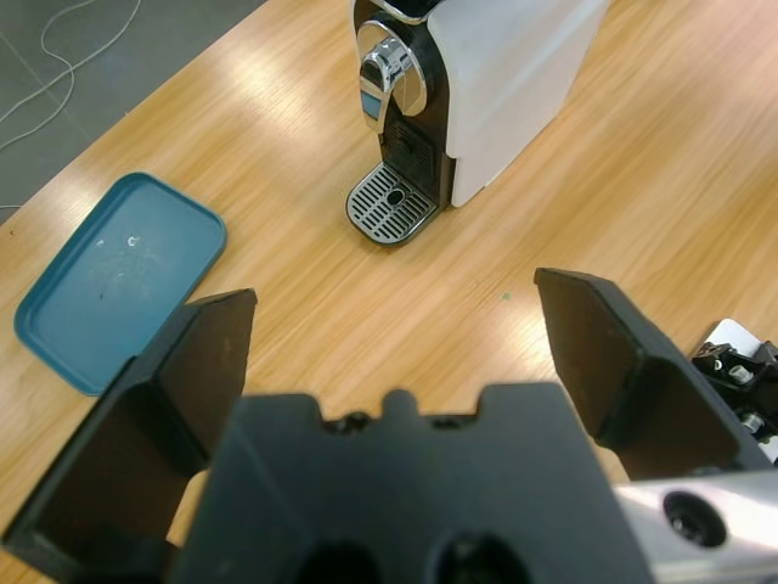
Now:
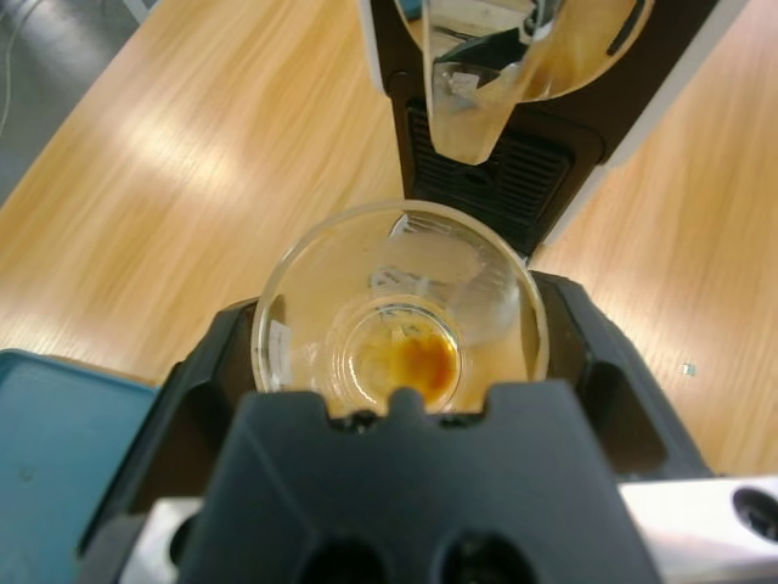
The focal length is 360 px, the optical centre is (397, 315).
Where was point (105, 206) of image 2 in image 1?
[218, 109]
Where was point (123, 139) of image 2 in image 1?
[240, 71]
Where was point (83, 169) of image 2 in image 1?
[211, 82]
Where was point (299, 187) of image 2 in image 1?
[332, 132]
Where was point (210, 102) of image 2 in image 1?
[298, 64]
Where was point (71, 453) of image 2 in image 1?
[163, 237]
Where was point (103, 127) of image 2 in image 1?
[230, 59]
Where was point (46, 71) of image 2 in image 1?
out of view
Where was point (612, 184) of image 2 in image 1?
[512, 183]
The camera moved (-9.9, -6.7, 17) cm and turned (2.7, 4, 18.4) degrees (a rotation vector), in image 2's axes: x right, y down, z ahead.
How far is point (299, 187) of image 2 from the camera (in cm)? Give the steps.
Match in image 1: (332, 132)
Lens distortion: small
Without the rotation = (332, 132) rotated by (-2.7, -4, -18.4) degrees = (256, 183)
Shift in x = 256 - 299 = -43 px
Pixels from centre = 256 - 397 = -141 px
Depth = (focal length * move right - pixels from centre * move ahead) / shift = (360 * (-9.9) - (-141) * 17) / (-43) = (-3564 - (-2397)) / (-43) = -1167 / (-43) = 27.1 cm
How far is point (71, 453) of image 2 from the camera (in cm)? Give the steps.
Match in image 1: (163, 237)
Lens distortion: small
Without the rotation = (163, 237) rotated by (-2.7, -4, -18.4) degrees = (116, 336)
Shift in y = 336 - 453 = -117 px
Pixels from centre = 336 - 315 = 21 px
Depth = (focal length * move down - pixels from centre * move ahead) / shift = (360 * (-6.7) - 21 * 17) / (-117) = (-2412 - 357) / (-117) = -2769 / (-117) = 23.7 cm
